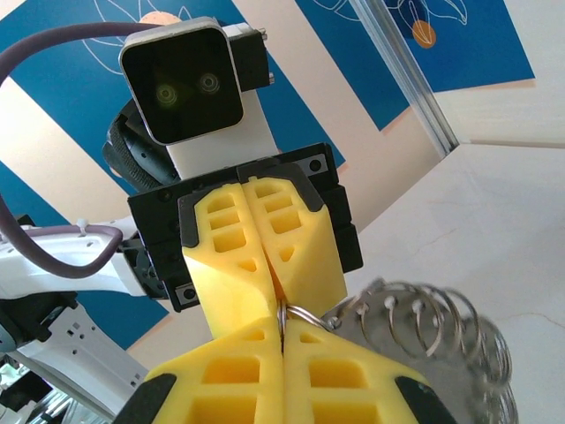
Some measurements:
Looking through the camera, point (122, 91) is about 0.667 m away.
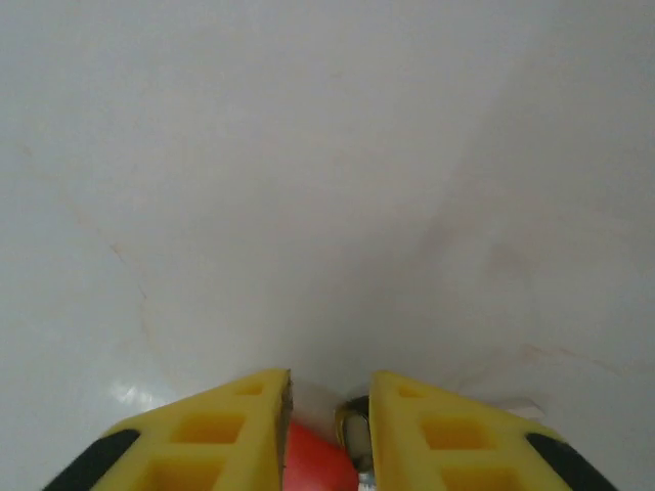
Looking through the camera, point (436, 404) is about 0.074 m away.
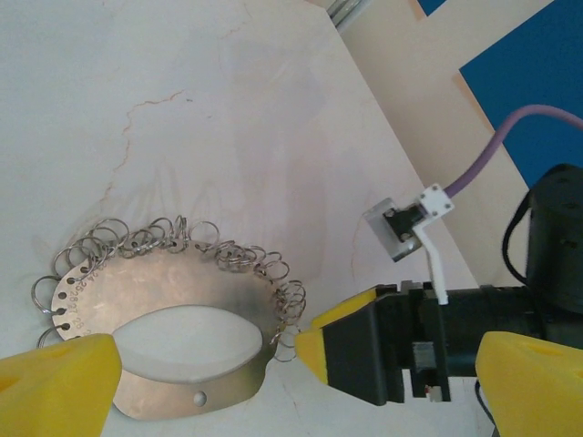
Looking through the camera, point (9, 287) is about 0.193 m away.
